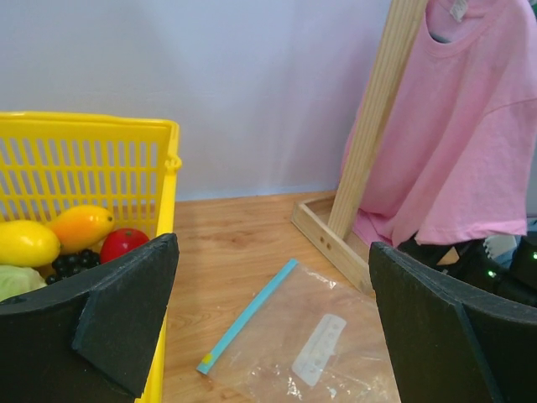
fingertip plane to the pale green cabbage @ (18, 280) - 10.3 cm
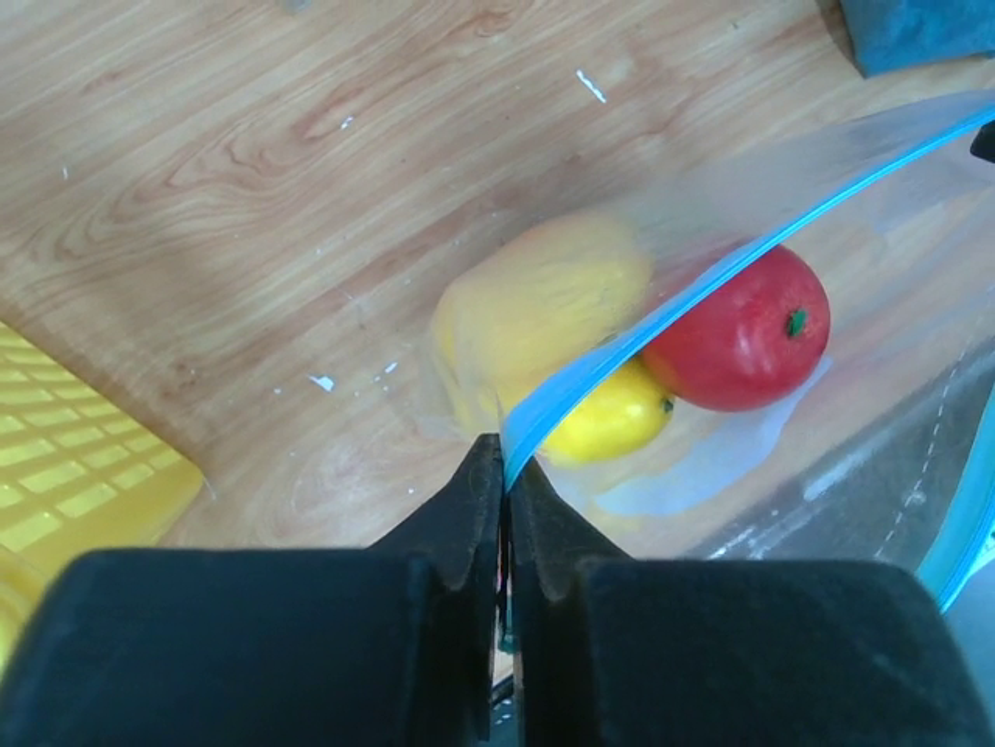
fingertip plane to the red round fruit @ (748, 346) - 8.7 cm
